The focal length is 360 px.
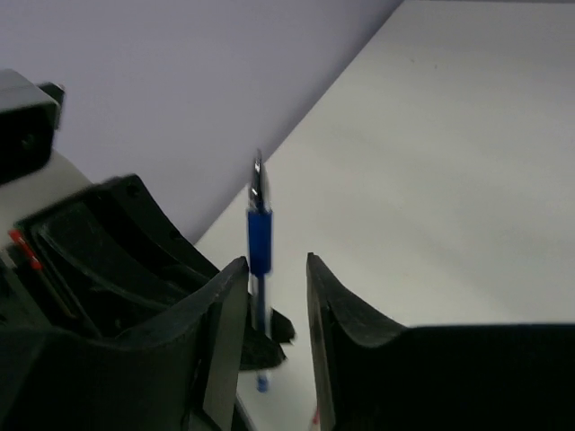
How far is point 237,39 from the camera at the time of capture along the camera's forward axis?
57.7cm

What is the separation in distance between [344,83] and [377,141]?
0.594 ft

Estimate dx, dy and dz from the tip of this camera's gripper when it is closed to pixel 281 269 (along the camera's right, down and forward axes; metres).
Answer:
(-0.006, 0.059, 0.391)

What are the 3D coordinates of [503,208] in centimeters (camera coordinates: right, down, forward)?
(24.0, -1.0, 39.4)

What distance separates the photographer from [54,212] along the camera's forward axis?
15.8cm

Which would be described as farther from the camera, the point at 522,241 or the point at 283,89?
the point at 283,89

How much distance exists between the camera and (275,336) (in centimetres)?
17.5

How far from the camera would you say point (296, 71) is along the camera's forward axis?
0.656 metres

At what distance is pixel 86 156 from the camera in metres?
0.541

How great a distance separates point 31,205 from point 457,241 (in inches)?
15.67

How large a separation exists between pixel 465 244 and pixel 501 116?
18.3 cm

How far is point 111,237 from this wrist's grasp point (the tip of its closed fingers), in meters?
0.087

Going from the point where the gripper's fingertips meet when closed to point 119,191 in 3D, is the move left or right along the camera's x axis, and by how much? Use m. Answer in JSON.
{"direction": "left", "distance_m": 0.079}

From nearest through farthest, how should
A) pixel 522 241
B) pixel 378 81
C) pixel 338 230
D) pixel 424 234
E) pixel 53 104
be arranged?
pixel 53 104 → pixel 522 241 → pixel 424 234 → pixel 338 230 → pixel 378 81

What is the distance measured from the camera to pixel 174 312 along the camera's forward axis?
89mm

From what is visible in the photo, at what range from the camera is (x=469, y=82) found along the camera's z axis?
50.5 centimetres

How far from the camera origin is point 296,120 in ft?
2.311

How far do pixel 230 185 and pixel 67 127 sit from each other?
28.6 centimetres

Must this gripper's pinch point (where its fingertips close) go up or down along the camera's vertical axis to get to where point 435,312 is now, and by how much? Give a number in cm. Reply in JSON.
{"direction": "down", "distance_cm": 8.3}

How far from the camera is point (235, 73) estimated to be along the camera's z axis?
60.0 centimetres

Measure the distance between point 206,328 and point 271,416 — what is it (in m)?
0.420

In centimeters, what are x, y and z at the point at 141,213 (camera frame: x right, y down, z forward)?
(-7.5, -0.2, 18.0)

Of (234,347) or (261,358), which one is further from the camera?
(261,358)

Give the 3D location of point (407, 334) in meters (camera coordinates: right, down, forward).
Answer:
(0.011, 0.011, 0.034)

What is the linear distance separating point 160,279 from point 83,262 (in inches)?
1.33

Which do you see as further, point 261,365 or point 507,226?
point 507,226

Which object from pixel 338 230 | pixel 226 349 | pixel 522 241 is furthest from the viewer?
pixel 338 230
